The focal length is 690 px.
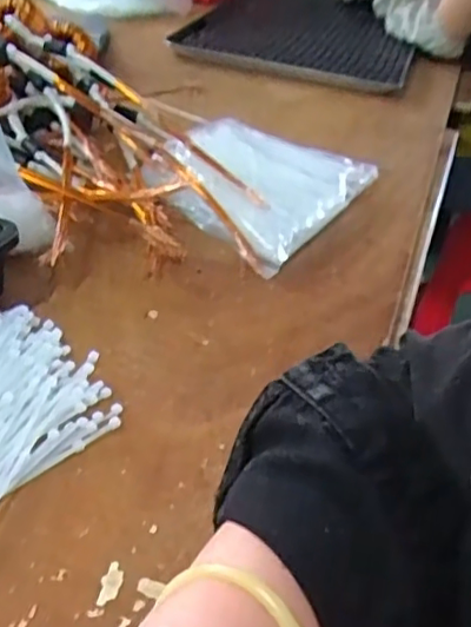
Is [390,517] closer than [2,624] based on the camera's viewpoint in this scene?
Yes

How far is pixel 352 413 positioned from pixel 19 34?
0.606 metres

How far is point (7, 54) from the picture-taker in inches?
25.43

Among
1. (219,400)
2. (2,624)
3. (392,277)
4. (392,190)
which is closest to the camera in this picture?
(2,624)

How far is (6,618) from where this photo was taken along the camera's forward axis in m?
0.357

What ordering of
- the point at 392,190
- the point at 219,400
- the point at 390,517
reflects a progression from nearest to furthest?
the point at 390,517
the point at 219,400
the point at 392,190

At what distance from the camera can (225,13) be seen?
54.28 inches

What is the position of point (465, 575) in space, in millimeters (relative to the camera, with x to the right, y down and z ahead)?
(97, 111, 297)

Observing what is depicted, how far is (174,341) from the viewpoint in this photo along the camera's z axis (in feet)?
1.772

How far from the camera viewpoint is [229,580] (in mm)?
247

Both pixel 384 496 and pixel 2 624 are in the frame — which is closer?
pixel 384 496

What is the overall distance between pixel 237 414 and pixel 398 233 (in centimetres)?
34.0

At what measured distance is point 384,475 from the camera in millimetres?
287

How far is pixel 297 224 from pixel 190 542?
0.350 m

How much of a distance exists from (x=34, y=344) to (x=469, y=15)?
1220 mm

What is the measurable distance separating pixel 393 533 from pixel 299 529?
0.038 m

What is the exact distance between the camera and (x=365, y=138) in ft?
3.176

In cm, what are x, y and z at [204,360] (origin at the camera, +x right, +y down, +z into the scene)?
(-2.4, 3.5, 52.6)

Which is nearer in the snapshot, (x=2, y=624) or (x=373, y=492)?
(x=373, y=492)

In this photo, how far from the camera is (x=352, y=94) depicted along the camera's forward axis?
1034 millimetres

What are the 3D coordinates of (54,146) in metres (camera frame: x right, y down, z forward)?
(-0.195, -0.180, 0.730)

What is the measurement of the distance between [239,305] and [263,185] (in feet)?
0.509

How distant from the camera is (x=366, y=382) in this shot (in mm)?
318
